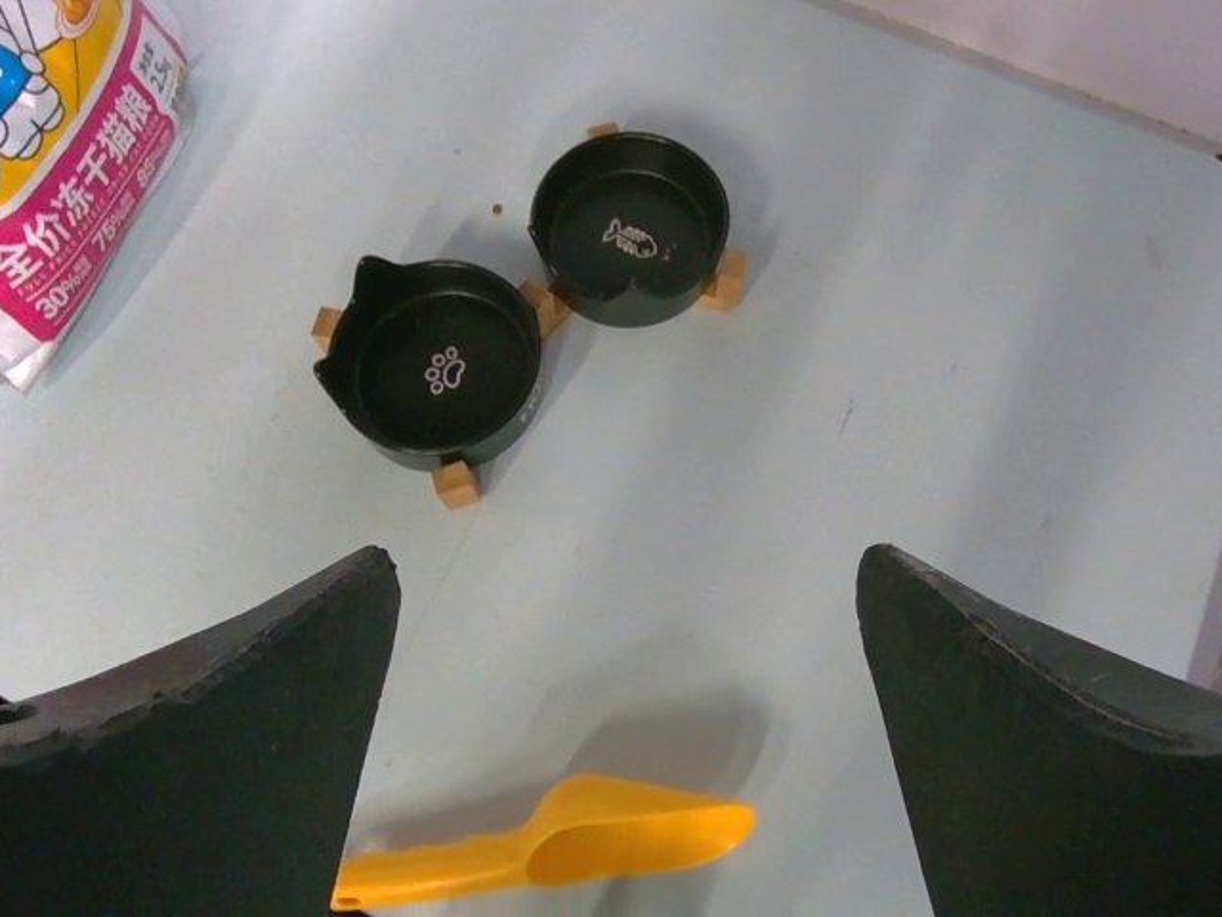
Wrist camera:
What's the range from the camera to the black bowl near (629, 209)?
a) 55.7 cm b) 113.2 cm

a)

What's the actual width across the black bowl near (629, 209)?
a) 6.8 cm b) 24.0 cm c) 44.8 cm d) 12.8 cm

d)

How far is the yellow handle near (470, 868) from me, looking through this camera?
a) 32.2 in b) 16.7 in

b)

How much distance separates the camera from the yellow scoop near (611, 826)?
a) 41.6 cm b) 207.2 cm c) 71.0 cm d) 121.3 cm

a)

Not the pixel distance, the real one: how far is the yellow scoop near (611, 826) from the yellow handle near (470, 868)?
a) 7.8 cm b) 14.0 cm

a)

